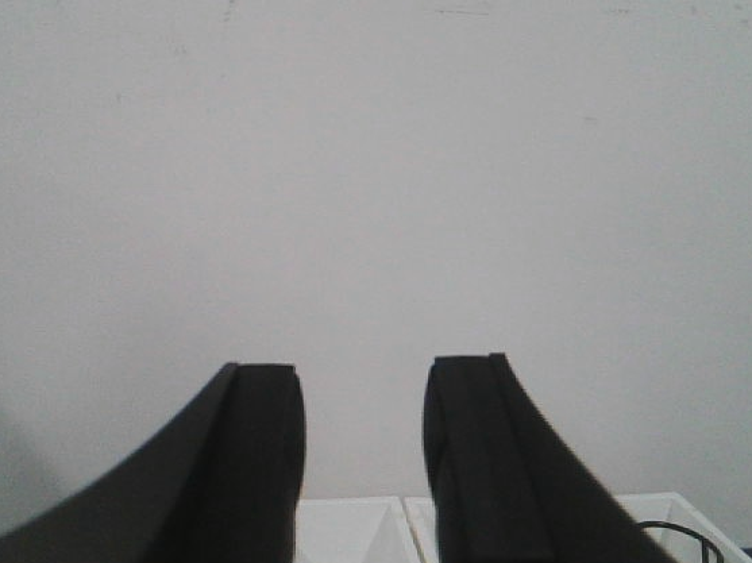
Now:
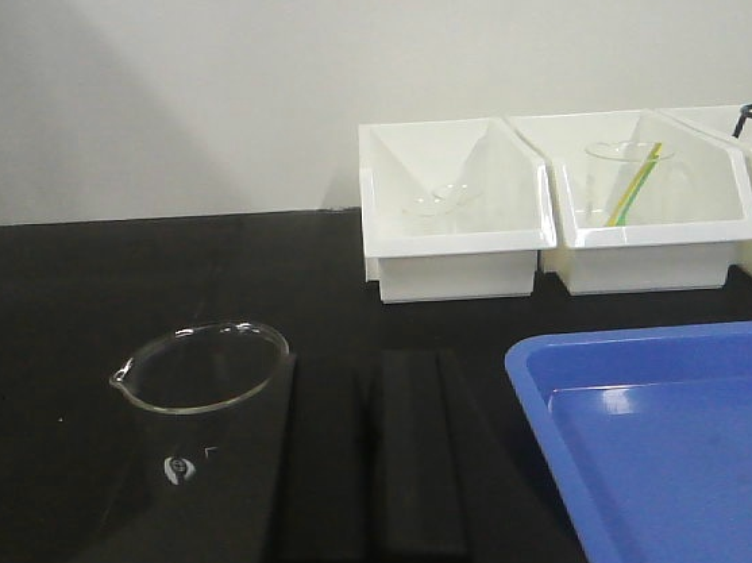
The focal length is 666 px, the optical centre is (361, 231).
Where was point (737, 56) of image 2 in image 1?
[611, 426]
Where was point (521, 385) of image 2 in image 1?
out of view
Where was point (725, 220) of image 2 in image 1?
out of view
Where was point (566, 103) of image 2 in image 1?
hidden
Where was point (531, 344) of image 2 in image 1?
out of view
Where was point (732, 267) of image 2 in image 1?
out of view
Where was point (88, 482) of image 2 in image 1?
out of view
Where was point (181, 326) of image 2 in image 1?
out of view
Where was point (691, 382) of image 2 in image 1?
out of view
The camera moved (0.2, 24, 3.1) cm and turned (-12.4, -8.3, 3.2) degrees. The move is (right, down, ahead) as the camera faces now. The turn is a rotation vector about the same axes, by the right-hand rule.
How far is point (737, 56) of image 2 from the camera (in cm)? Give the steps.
Match in image 1: (611, 426)
Lens distortion: small
Corrected for the turn = (611, 426) rotated by (12.4, 8.3, -3.2) degrees = (723, 267)
Shift in y = 267 - 56 = 211 px
Pixels from centre = 267 - 231 = 36 px
Depth = (focal length × move down - pixels from centre × move ahead) / shift = (666 × 24 - 36 × 3.1) / 211 = (15984 - 111.6) / 211 = 15872.4 / 211 = 75.2 cm
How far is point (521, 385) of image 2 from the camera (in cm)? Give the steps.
Match in image 1: out of view, so can't triangulate
Depth by eye ≈ 40.0 cm
